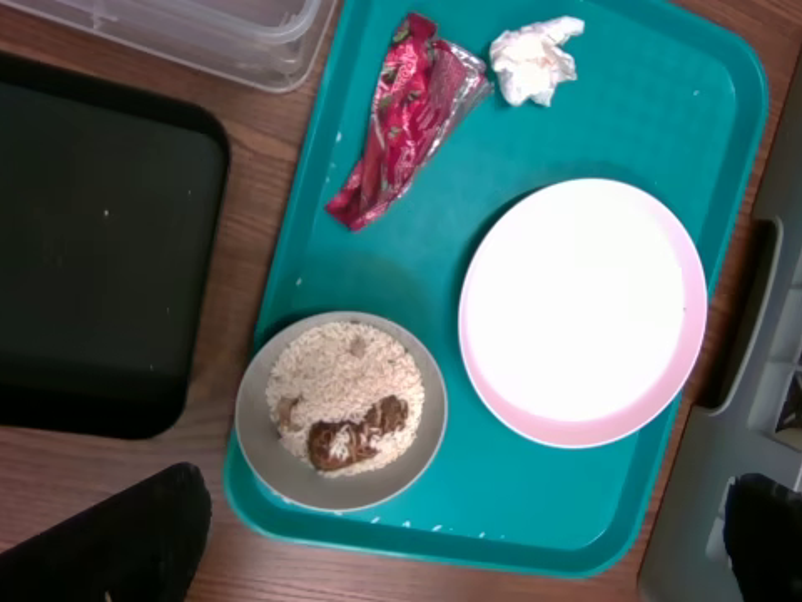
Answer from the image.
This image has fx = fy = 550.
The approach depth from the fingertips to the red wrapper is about 28.3cm.
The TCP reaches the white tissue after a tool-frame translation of 3.9cm to the right, 5.6cm up and 29.8cm forward.
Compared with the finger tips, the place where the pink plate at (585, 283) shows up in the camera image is higher.
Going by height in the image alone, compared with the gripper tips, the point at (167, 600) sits lower.
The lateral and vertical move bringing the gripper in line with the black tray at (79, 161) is 22.2cm to the left and 1.0cm up.
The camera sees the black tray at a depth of 30.5cm.
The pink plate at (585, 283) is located 30.7cm from the end effector's fingertips.
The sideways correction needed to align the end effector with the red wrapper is 2.3cm to the left.
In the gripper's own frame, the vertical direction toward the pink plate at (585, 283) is down.
